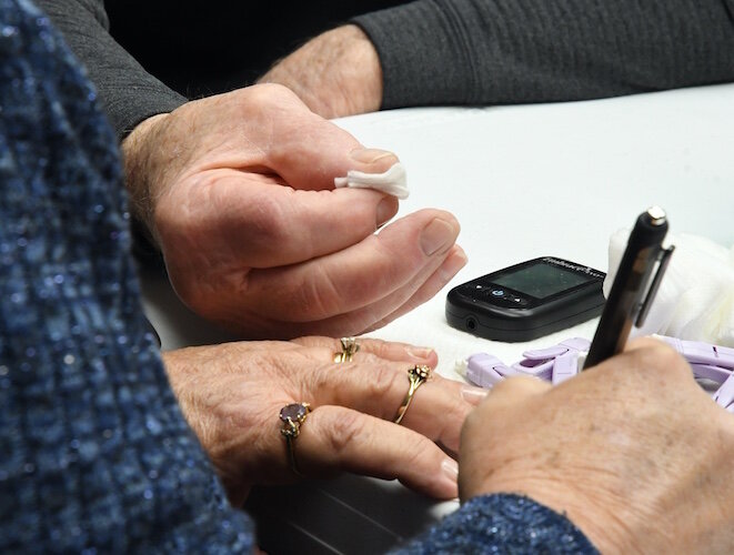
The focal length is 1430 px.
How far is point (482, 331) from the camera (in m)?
0.669
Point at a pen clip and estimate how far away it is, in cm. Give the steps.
Pixel: (654, 285)
Opposite edges: (637, 326), (671, 245)
Size in pixels = √((671 - 637)² + (326 - 245)²) = 88 px
Actual size ≈ 3.1 cm
Depth = focal length × actual size / size in pixels = 1430 × 3.1 / 88 = 50.4 cm
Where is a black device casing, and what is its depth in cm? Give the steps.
Pixel: (528, 313)
Opposite edges: (446, 314), (603, 296)
Size in pixels = √((603 - 446)² + (314 - 296)²) = 158 px
Actual size ≈ 7.4 cm
Depth = focal length × actual size / size in pixels = 1430 × 7.4 / 158 = 67.0 cm
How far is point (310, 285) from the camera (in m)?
0.660
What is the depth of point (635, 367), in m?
0.517
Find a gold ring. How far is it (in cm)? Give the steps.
Pixel: (293, 429)
Opposite edges: (293, 472), (294, 403)
Size in pixels = √((294 - 293)² + (472 - 403)²) = 69 px
Actual size ≈ 2.8 cm
Depth = focal length × actual size / size in pixels = 1430 × 2.8 / 69 = 58.0 cm
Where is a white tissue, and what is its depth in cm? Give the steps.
Pixel: (378, 181)
Opposite edges: (334, 179), (406, 183)
Size in pixels = √((406 - 334)² + (183 - 179)²) = 72 px
Actual size ≈ 3.3 cm
Depth = focal length × actual size / size in pixels = 1430 × 3.3 / 72 = 65.5 cm
